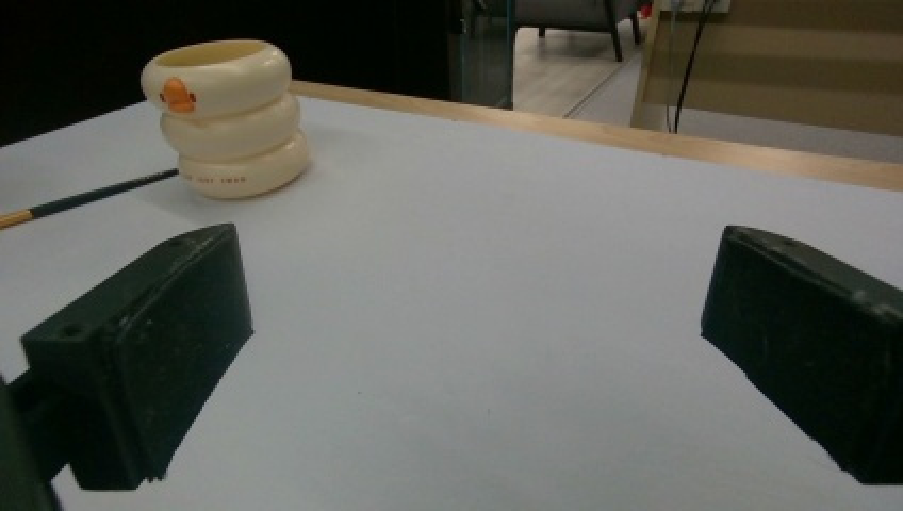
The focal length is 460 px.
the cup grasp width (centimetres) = 9.7
